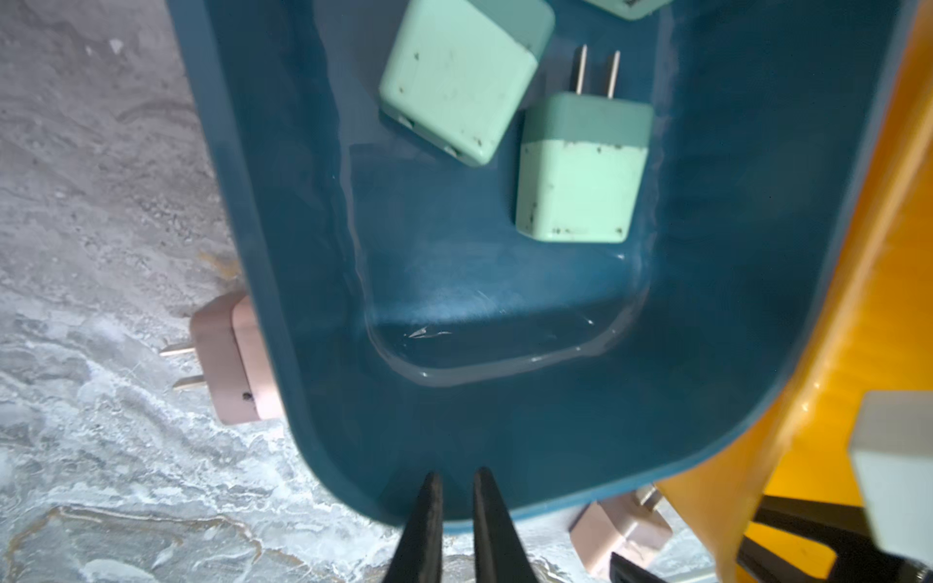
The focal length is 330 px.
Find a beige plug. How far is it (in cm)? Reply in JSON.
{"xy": [620, 525], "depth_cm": 18.3}
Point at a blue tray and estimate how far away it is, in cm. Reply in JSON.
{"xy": [578, 367], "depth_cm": 15.8}
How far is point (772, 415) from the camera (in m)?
0.116
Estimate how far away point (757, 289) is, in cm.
11.6
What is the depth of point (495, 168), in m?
0.127
